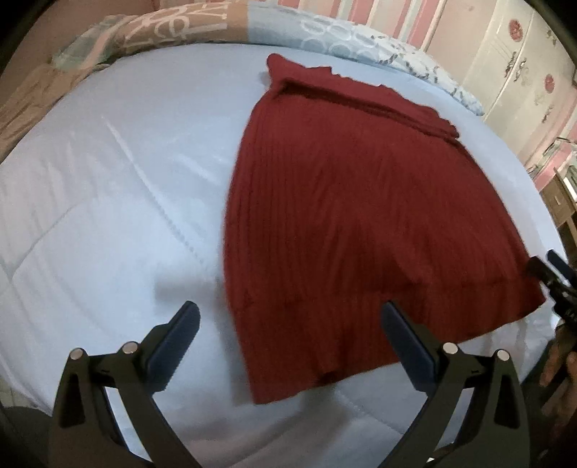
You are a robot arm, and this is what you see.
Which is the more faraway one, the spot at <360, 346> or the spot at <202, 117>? The spot at <202, 117>.
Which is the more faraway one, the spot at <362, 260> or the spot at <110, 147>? The spot at <110, 147>.
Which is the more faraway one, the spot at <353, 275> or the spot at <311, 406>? The spot at <353, 275>.
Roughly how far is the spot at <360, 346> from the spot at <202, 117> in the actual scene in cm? Approximately 29.0 cm.
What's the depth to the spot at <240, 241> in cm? Approximately 14.4 cm.
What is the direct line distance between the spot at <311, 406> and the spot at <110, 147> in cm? Approximately 32.0 cm.
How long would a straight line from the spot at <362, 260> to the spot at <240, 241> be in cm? Approximately 8.6 cm.
